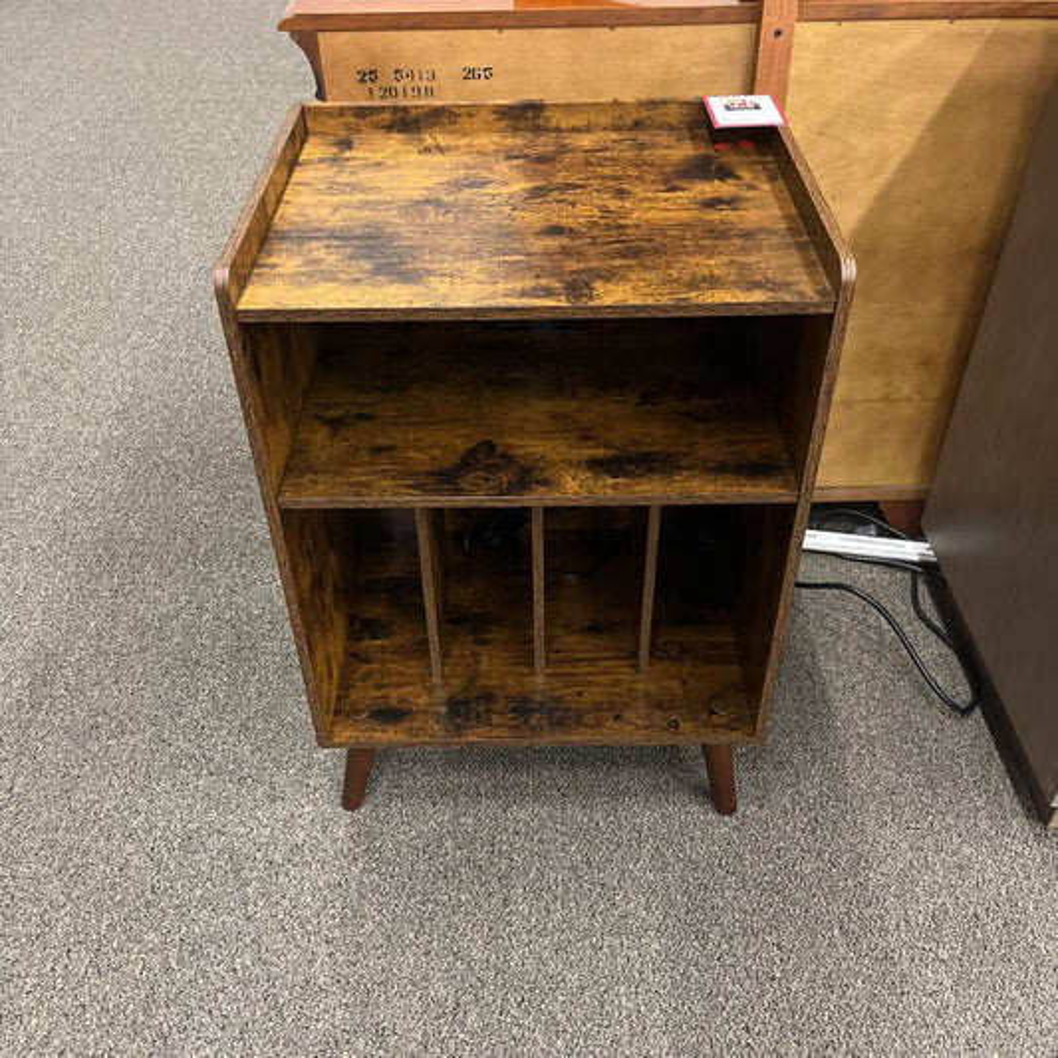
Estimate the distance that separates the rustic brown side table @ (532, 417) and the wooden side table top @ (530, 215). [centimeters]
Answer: 19.8 cm
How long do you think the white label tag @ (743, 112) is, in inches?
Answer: Around 3.0 in, longest side.
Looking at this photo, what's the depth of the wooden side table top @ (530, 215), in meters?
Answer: It's roughly 1.471 m from the lens.
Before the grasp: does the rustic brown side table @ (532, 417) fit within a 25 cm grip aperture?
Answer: No
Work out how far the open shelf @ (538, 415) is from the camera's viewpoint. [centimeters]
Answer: Maybe 155.7 cm.
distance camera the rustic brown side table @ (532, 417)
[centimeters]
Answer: Roughly 155.5 cm.
